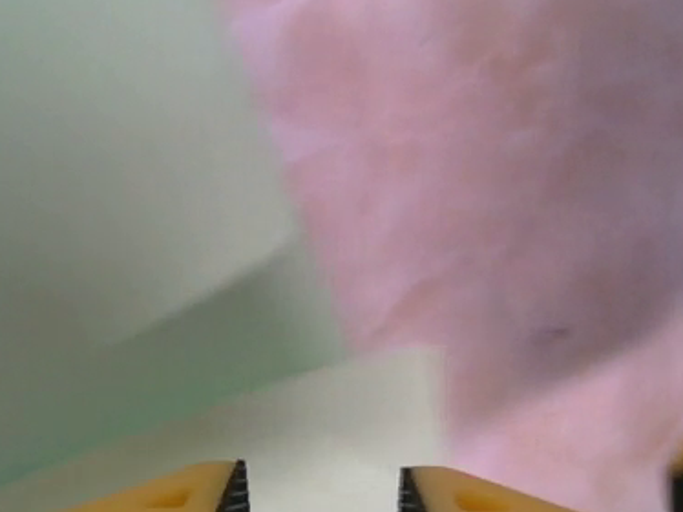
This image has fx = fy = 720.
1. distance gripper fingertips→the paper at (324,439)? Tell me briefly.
About 4.7 cm from the paper at (324,439).
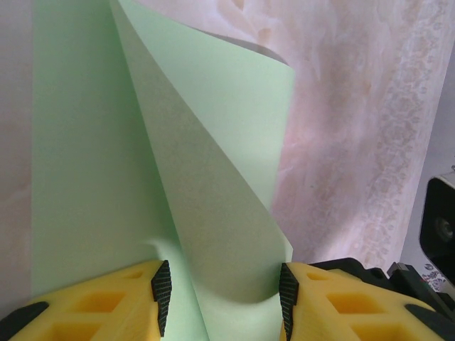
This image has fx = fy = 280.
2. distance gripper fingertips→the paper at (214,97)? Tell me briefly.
About 6.0 cm from the paper at (214,97).
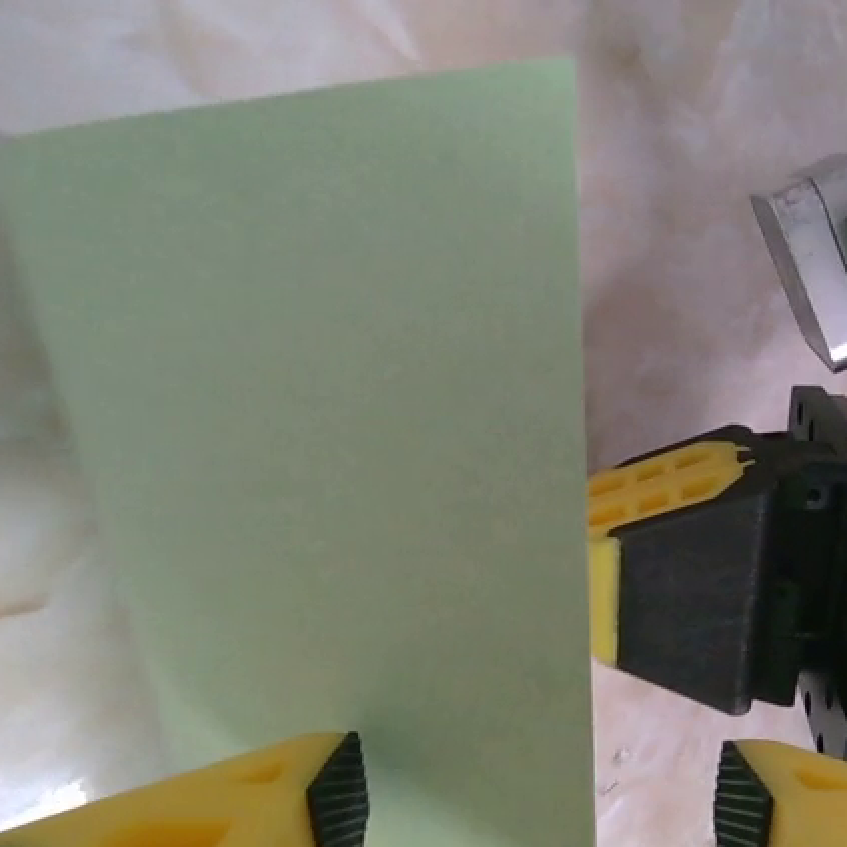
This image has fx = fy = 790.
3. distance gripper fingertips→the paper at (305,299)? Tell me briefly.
About 6.1 cm from the paper at (305,299).
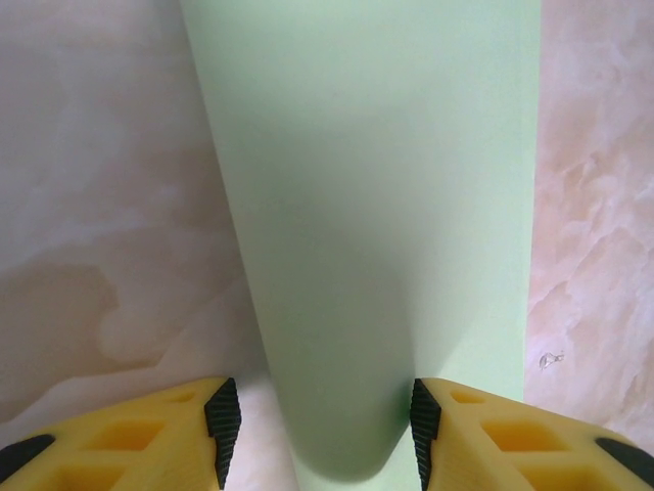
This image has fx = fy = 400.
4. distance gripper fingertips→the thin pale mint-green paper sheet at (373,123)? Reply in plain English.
About 6.4 cm from the thin pale mint-green paper sheet at (373,123).
